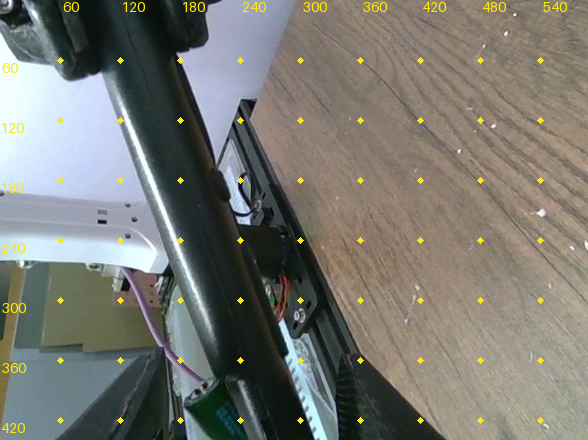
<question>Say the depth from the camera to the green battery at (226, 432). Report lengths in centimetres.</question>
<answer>8.7 centimetres</answer>
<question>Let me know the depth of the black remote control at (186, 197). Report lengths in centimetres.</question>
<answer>8.0 centimetres</answer>
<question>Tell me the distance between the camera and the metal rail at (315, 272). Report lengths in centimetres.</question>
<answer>48.1 centimetres</answer>
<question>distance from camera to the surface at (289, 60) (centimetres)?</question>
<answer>58.9 centimetres</answer>
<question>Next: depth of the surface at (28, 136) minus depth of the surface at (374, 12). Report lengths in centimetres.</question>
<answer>22.0 centimetres</answer>
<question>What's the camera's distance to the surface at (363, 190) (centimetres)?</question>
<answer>42.5 centimetres</answer>
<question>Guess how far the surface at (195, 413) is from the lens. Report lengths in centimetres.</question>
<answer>8.1 centimetres</answer>
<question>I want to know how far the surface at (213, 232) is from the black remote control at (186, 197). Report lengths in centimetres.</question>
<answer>0.8 centimetres</answer>
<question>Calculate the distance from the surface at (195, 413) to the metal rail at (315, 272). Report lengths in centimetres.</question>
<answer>40.2 centimetres</answer>
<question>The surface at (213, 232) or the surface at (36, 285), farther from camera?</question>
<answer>The surface at (36, 285)</answer>
